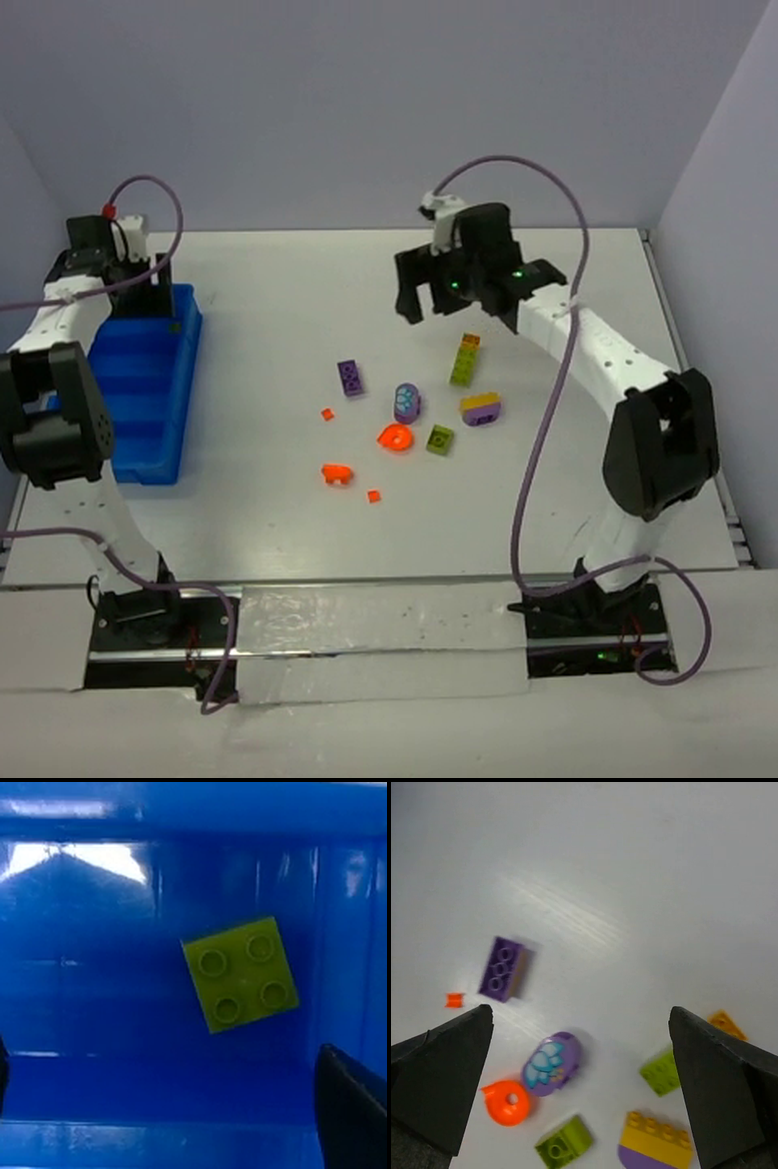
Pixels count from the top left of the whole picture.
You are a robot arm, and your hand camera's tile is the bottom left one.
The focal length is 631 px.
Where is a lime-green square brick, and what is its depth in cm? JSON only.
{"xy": [241, 973], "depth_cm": 20.7}
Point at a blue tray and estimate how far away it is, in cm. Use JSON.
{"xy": [376, 813], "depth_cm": 13.9}
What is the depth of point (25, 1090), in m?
0.200
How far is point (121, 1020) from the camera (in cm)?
22.9
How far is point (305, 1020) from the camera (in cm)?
22.8
